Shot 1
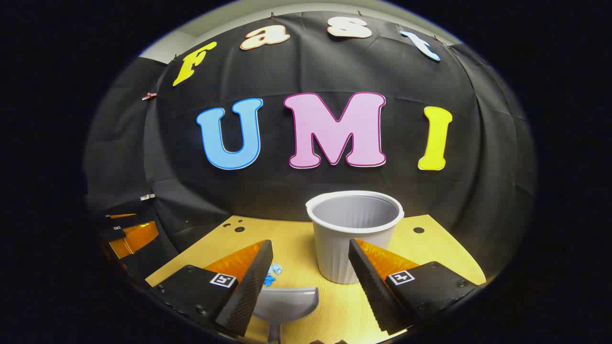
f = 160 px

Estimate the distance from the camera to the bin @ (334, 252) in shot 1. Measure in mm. roughly 278 mm
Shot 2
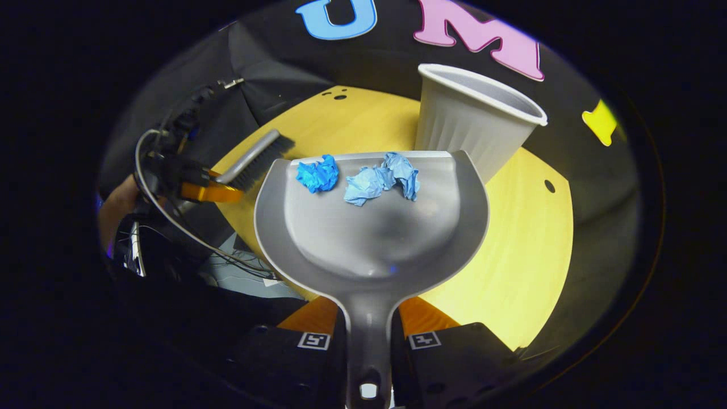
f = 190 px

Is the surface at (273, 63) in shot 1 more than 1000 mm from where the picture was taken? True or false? false
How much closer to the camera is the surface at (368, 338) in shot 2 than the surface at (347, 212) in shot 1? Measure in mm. 370 mm
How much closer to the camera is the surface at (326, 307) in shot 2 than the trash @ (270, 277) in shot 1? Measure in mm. 259 mm
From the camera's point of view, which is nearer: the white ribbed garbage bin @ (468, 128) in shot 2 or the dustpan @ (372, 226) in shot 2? the dustpan
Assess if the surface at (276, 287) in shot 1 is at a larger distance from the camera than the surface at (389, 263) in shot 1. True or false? true
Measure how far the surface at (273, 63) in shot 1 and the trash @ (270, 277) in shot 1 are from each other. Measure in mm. roughly 902 mm
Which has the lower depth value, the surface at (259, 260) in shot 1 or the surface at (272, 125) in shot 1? the surface at (259, 260) in shot 1
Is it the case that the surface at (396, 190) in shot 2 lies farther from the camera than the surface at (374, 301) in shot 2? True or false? true
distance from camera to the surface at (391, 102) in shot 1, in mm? roughly 471 mm
